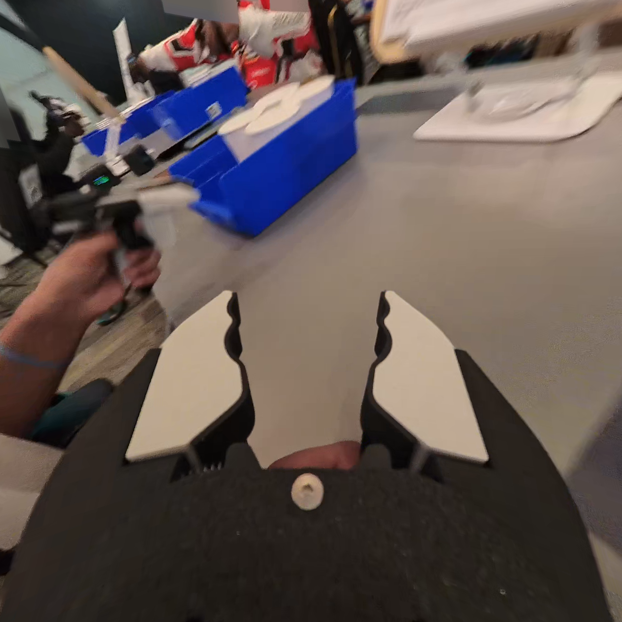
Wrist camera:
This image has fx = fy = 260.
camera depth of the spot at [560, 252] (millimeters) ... 223
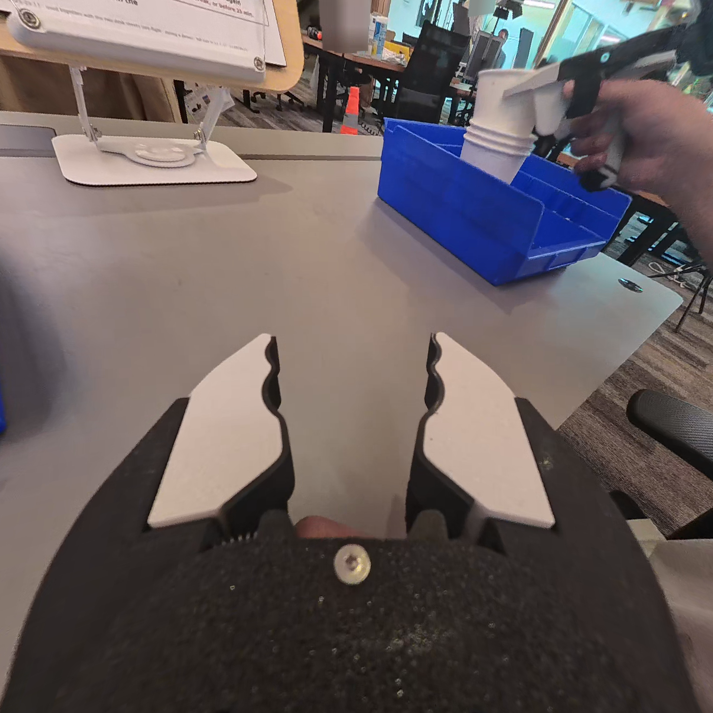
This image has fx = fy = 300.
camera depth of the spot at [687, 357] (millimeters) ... 1774
